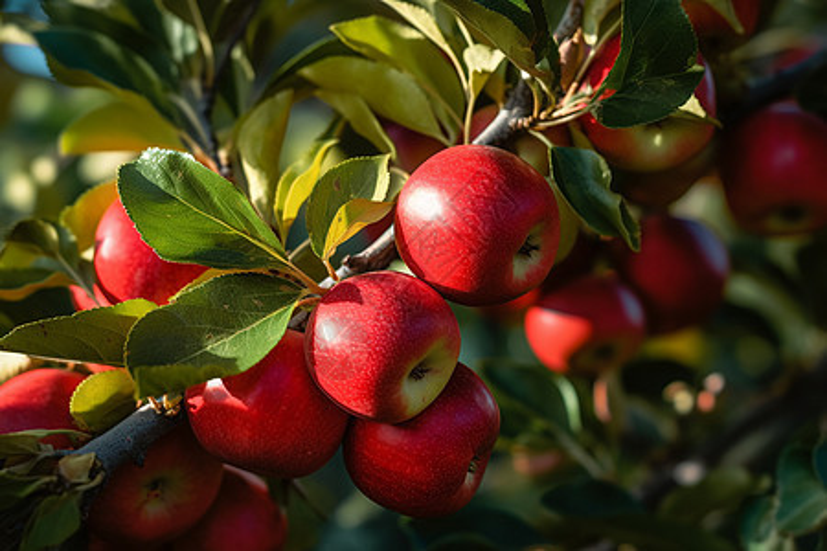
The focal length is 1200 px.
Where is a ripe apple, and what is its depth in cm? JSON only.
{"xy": [478, 224], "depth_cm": 50.5}
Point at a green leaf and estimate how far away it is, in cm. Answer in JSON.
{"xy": [210, 331], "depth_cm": 49.1}
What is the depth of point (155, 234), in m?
0.500
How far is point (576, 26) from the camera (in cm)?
56.8
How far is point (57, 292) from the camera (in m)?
0.640
